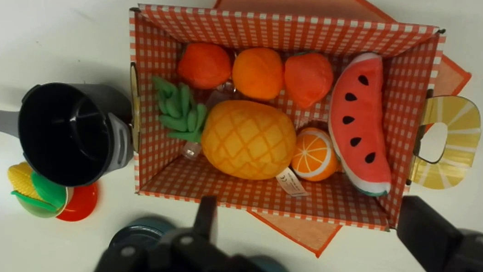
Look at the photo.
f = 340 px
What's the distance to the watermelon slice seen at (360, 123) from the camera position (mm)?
I'd say 320mm.
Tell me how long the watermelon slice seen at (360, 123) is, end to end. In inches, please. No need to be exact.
Estimated 5in.
